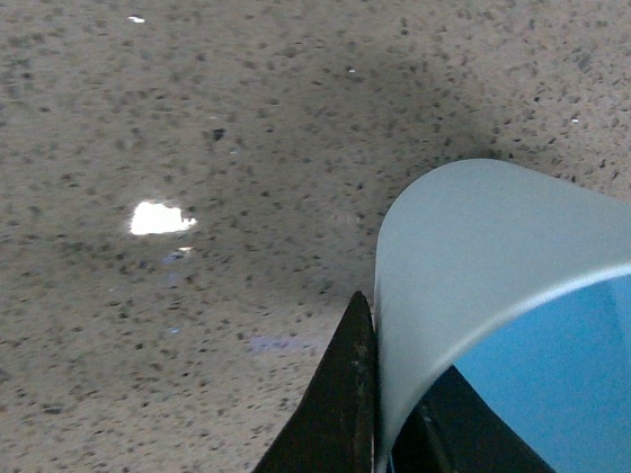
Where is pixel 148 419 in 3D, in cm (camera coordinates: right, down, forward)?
(-5.4, 5.9, 14.7)

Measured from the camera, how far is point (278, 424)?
155 millimetres

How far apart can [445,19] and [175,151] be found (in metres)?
0.088

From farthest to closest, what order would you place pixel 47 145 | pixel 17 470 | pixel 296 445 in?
pixel 17 470, pixel 47 145, pixel 296 445

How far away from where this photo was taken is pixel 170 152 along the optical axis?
0.418 ft

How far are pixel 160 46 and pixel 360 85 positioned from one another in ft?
0.184

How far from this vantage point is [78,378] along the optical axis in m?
0.139

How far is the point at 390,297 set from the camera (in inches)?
3.55

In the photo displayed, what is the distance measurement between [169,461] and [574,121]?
17.6 centimetres

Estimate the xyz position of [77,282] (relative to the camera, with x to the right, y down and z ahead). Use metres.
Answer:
(-0.069, 0.013, 0.132)

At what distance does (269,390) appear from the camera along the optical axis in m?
0.151

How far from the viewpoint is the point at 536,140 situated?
0.144 metres

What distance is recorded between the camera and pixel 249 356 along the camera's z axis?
147mm

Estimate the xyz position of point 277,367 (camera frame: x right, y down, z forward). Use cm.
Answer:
(-1.2, 4.3, 14.9)

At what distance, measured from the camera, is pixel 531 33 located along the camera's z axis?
135 millimetres

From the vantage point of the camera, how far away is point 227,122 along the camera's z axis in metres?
0.128

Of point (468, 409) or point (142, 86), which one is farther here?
point (142, 86)

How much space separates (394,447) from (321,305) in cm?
7.3

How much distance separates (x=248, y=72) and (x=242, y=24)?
13 mm

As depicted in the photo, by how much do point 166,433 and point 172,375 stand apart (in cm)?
2.1

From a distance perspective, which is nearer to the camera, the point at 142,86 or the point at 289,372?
the point at 142,86

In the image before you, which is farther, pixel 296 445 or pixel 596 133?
pixel 596 133

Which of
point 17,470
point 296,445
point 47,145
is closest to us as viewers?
point 296,445
